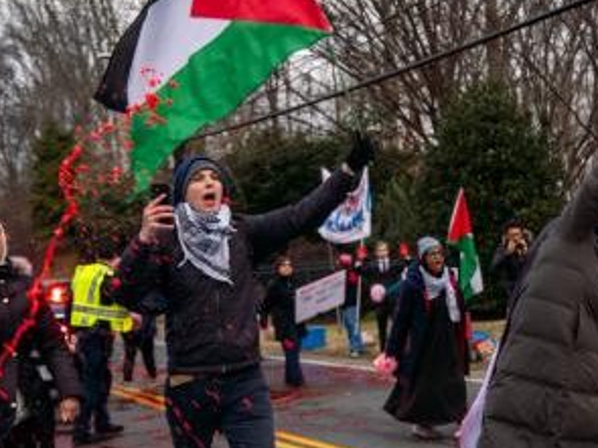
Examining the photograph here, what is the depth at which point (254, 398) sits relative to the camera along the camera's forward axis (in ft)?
13.4

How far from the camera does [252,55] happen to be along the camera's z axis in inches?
194

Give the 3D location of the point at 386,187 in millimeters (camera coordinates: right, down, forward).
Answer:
(2348, -981, 24996)

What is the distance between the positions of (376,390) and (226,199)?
732 centimetres

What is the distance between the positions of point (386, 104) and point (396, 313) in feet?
50.5

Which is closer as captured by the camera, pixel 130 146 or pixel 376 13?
pixel 130 146

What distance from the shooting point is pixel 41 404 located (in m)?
4.56

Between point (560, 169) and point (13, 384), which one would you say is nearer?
point (13, 384)

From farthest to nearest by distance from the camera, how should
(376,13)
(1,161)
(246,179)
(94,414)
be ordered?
(1,161)
(246,179)
(376,13)
(94,414)

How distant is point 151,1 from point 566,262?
280 cm

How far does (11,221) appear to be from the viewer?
1738 inches

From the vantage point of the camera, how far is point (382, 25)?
21.3 metres

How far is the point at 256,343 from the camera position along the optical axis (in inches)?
163

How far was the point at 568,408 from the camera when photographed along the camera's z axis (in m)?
3.34

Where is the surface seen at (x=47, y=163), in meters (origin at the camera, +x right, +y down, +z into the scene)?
(-10.36, -2.51, 40.19)

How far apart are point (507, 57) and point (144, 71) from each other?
1808cm

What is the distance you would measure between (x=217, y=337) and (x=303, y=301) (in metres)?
9.88

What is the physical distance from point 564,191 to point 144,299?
54.3ft

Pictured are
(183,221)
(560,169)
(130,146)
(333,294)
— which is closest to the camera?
(183,221)

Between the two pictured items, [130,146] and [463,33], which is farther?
[463,33]

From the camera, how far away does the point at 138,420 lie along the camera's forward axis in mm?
10344

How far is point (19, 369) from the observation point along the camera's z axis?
14.8ft

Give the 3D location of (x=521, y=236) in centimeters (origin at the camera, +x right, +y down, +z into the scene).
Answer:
(222, 12, 913)
